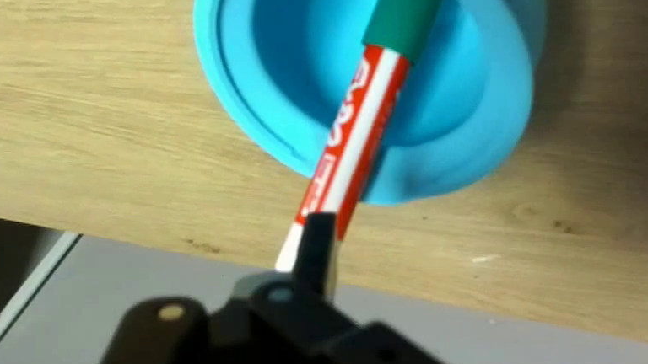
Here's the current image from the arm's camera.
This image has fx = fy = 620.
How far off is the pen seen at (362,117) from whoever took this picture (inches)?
about 7.6 in
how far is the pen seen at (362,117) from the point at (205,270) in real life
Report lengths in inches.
about 27.0 in
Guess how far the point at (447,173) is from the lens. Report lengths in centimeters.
about 20.3 cm
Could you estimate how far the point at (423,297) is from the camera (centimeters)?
about 38.5 cm
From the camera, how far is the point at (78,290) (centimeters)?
about 87.7 cm
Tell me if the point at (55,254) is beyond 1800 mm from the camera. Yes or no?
no
